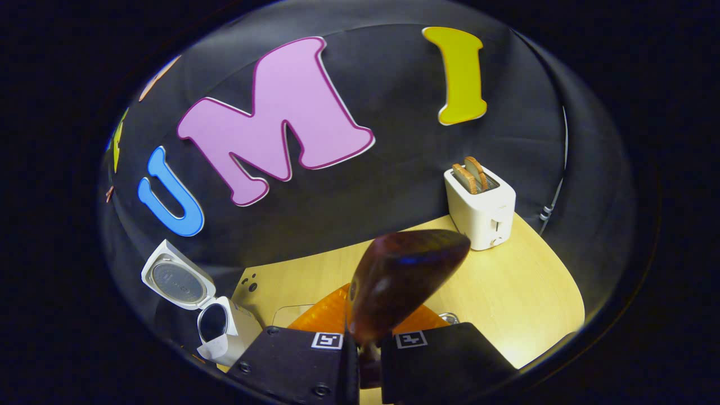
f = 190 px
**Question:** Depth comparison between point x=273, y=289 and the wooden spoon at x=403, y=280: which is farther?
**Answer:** point x=273, y=289

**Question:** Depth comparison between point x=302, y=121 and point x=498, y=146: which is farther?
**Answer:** point x=498, y=146

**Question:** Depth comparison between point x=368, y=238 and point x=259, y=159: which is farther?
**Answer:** point x=368, y=238

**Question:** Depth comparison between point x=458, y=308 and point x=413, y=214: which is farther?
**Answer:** point x=413, y=214

